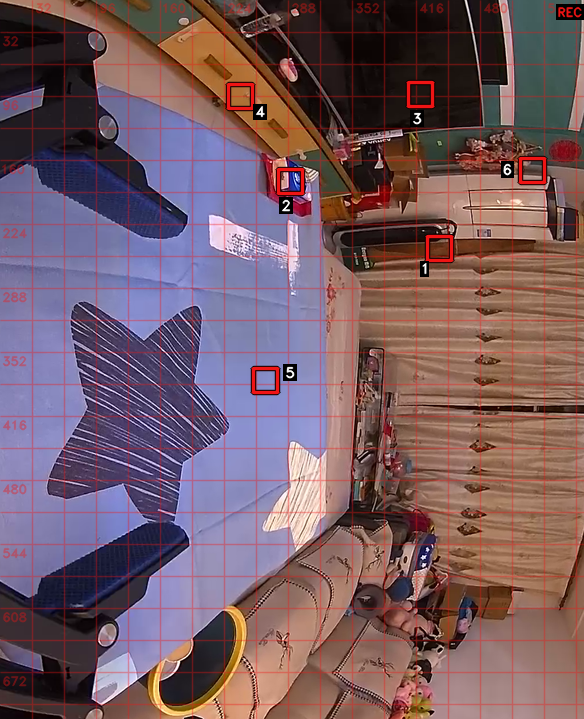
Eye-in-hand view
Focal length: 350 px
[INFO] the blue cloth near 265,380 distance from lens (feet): 1.3
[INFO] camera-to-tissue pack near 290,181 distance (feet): 1.3
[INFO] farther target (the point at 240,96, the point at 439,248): point at 439,248
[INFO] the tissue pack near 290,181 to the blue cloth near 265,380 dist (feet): 0.8
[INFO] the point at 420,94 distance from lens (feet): 4.7
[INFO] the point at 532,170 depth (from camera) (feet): 6.2
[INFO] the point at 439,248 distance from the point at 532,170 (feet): 3.5
